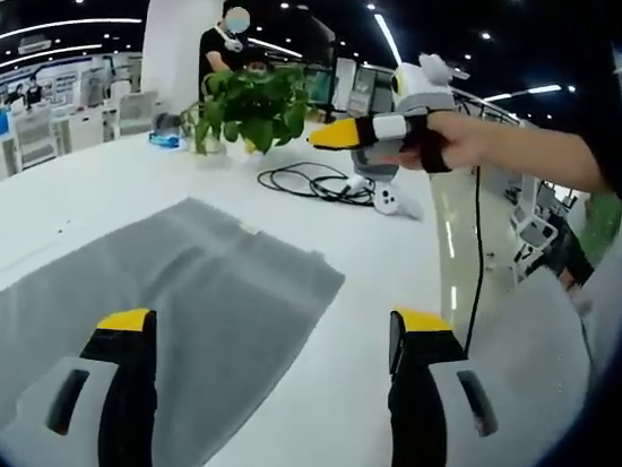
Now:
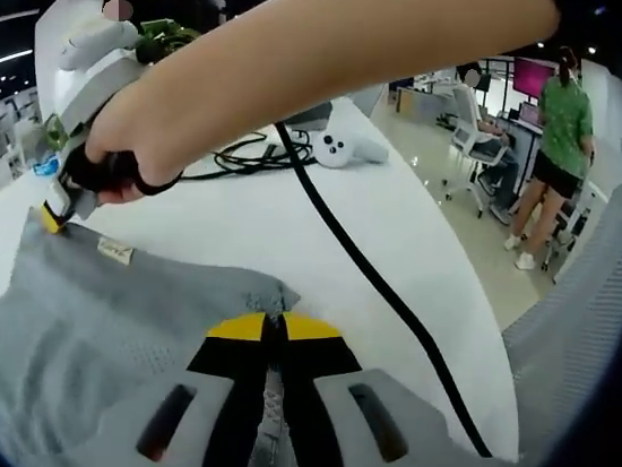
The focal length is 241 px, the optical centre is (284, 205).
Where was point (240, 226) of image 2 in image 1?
[316, 230]
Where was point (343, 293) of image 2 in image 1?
[358, 277]
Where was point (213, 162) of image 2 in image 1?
[308, 185]
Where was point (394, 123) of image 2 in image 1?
[466, 186]
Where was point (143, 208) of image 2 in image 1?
[257, 201]
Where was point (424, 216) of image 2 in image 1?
[426, 260]
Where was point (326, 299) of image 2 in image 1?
[349, 276]
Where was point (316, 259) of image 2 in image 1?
[351, 258]
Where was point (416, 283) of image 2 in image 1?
[399, 288]
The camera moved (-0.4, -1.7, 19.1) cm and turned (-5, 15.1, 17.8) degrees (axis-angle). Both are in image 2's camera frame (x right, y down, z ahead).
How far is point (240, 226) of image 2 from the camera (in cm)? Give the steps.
Match in image 1: (316, 230)
Lens distortion: small
With the camera's turn undone = (316, 230) rotated by (5, -15.1, -17.8) degrees = (256, 208)
Disparity in y = 208 − 226 = -18 px
Pixels from centre = 208 − 205 = 3 px
Depth = (focal length × move down − pixels from centre × move ahead) / disparity = (241 × (-1.7) − 3 × 19.1) / (-18) = (-409.7 − 57.3) / (-18) = -467 / (-18) = 25.9 cm
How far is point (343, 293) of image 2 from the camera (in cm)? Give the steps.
Match in image 1: (358, 277)
Lens distortion: too large to triangulate
Depth ≈ 17.6 cm
